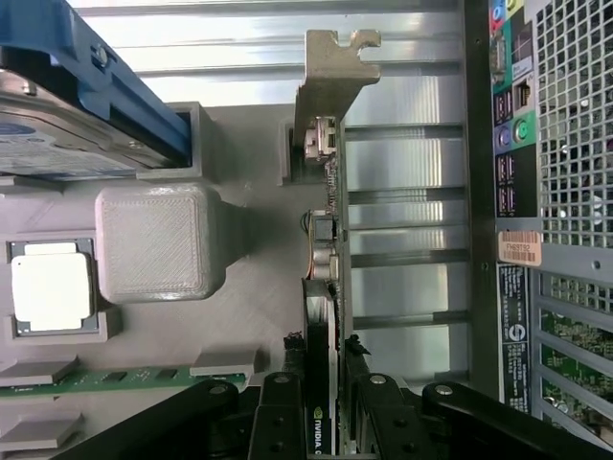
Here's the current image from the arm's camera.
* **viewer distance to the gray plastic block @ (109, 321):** 220 mm
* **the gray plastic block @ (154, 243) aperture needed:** 29 mm
